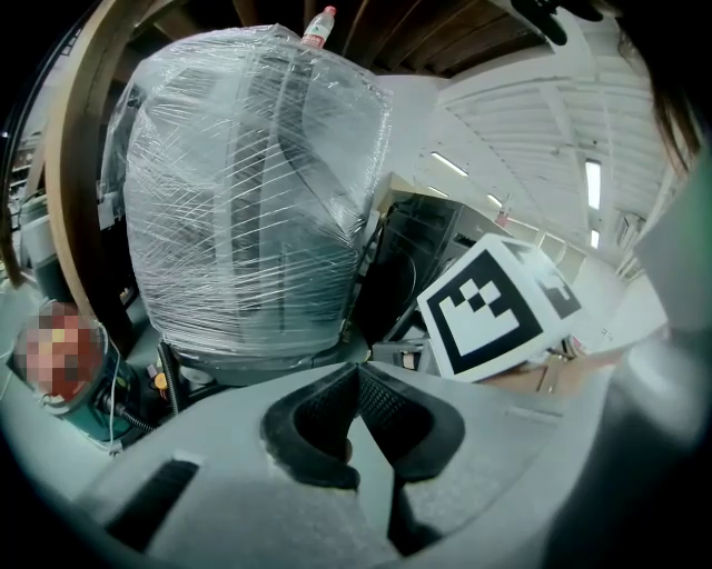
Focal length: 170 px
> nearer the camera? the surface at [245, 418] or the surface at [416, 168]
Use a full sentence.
Comparing the surface at [245, 418] and the surface at [416, 168], the smaller distance from the camera belongs to the surface at [245, 418].
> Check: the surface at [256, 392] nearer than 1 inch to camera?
no
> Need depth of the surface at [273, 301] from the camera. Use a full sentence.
The surface at [273, 301] appears at a camera distance of 15.1 inches.
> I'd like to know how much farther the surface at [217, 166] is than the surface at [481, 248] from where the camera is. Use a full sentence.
The depth gap between the surface at [481, 248] and the farther surface at [217, 166] is 5.0 inches.
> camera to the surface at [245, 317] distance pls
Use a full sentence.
From the viewpoint of this photo, the surface at [245, 317] is 14.7 inches away.
